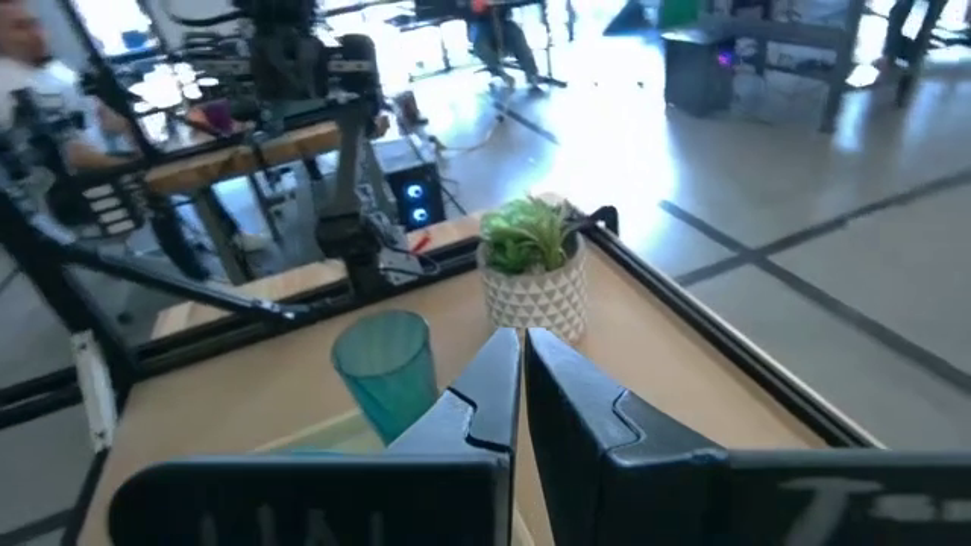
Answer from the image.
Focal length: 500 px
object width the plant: 10.9 cm
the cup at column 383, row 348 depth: 47.2 cm
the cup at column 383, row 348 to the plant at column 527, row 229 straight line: 23.0 cm
